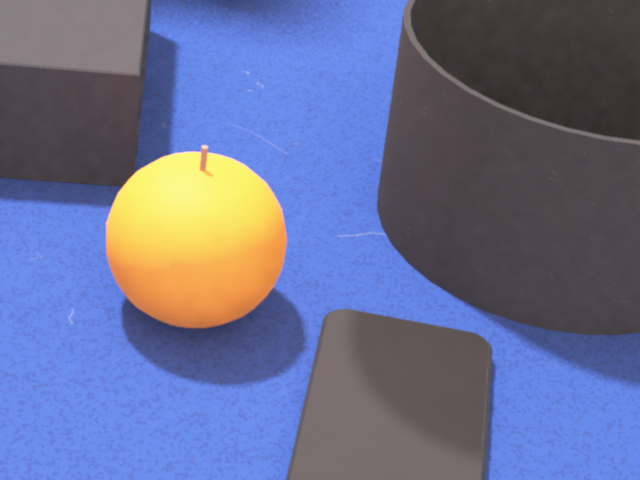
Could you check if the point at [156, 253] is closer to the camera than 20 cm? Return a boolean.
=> false
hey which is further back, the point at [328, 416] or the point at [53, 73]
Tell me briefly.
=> The point at [53, 73], by depth.
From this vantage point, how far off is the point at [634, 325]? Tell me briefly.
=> That's 57.3 cm.
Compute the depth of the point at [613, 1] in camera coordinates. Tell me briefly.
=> Depth: 65.8 cm.
